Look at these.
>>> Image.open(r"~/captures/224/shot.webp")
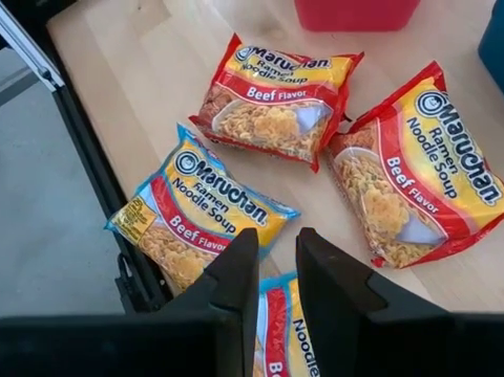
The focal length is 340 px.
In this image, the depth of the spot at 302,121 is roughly 11.3 inches.
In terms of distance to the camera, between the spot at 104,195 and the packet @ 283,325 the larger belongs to the spot at 104,195.
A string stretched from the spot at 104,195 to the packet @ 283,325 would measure 8.8 inches.
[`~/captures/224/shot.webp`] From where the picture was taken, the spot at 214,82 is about 13.0 inches away.
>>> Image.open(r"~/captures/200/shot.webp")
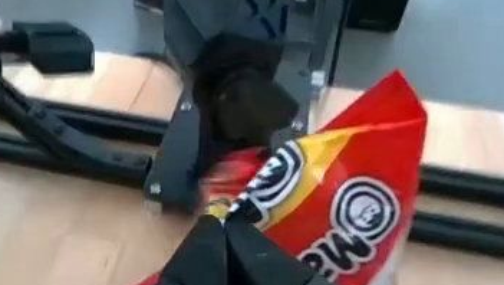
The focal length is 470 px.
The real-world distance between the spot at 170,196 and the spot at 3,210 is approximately 5.6 inches.
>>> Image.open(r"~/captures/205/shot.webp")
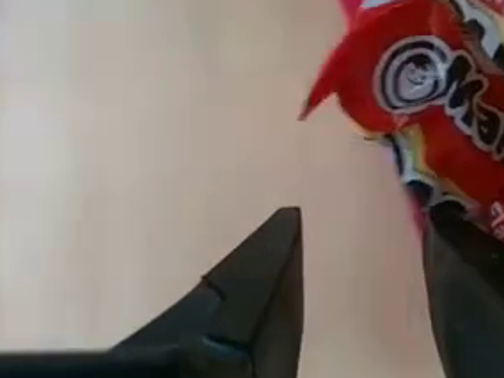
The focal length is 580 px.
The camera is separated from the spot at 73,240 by 8.6 inches.
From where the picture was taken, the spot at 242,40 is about 8.1 inches away.
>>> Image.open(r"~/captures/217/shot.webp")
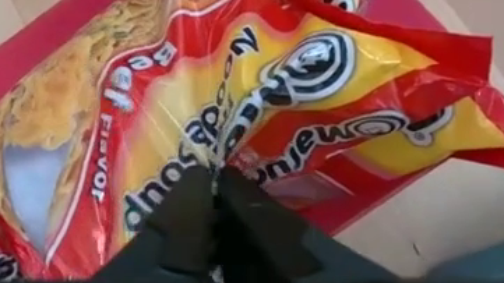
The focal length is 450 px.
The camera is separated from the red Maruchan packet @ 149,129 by 4.4 inches.
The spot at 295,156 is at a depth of 4.6 inches.
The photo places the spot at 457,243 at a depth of 8.4 inches.
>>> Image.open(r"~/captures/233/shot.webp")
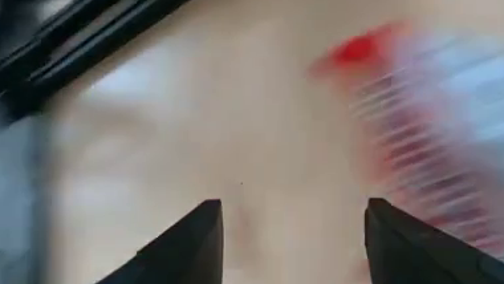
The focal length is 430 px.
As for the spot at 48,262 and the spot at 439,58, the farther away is the spot at 48,262.
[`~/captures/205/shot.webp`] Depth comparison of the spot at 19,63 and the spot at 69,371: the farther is the spot at 19,63.
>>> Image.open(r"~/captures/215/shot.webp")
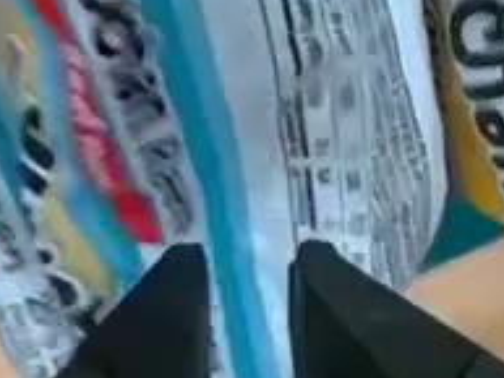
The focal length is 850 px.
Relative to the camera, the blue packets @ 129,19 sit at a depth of 4.8 inches.
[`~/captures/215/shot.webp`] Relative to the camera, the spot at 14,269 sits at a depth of 5.5 inches.
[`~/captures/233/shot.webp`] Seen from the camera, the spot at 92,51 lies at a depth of 16.1 inches.
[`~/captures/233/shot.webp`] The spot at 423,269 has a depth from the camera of 3.0 inches.
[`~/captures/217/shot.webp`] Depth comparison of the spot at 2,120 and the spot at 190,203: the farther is the spot at 2,120.
